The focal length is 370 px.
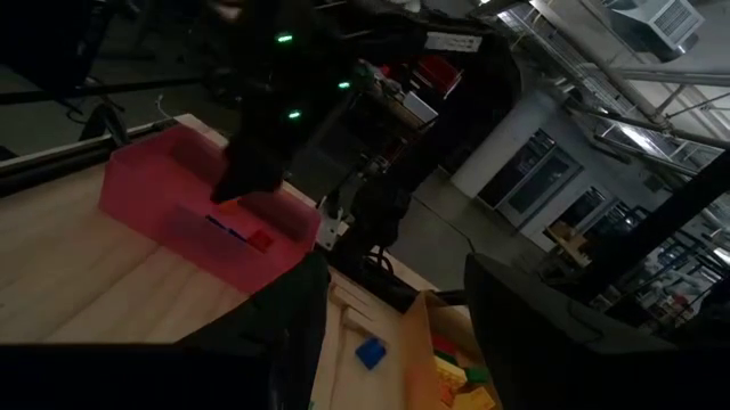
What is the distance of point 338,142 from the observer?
9.981 feet

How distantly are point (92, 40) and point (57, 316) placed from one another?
2.16 m

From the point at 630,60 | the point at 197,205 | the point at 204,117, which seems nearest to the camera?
the point at 197,205

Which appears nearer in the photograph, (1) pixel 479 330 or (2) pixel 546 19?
(1) pixel 479 330

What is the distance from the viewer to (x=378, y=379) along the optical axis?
0.49m

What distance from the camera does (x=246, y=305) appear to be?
7.2cm

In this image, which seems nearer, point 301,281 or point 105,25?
point 301,281

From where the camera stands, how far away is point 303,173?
2962 mm

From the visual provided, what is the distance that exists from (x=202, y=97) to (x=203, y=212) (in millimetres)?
2947

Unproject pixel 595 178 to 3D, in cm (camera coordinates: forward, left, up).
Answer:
(467.6, -291.5, 38.6)

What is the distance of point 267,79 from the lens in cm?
35.3

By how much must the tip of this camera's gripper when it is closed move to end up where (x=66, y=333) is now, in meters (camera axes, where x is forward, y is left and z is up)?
(0.186, 0.253, -0.082)

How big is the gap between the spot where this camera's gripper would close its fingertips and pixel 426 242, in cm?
362.7

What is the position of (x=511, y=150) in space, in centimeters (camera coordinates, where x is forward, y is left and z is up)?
(483.3, -189.0, 75.6)

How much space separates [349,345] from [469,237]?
4.03 meters

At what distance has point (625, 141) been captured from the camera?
177.94 inches

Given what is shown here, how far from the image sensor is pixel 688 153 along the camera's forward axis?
4209 millimetres

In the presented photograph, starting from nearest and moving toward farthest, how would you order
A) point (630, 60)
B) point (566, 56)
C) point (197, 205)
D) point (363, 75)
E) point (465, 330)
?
point (363, 75) → point (197, 205) → point (465, 330) → point (630, 60) → point (566, 56)

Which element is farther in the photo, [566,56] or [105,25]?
[566,56]

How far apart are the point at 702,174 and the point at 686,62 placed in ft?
12.29

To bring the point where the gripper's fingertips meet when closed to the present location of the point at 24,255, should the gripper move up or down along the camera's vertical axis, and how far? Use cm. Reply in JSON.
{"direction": "down", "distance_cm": 2.2}

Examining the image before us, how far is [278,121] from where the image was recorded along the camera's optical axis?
0.38 m

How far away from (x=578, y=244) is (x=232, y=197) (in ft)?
16.07

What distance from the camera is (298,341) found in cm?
7.3

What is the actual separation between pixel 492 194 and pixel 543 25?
2.12 metres

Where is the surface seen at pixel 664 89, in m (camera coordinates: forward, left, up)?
(3.888, -3.162, 1.269)

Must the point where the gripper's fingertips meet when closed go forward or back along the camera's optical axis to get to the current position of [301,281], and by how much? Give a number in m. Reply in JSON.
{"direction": "back", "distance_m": 0.026}
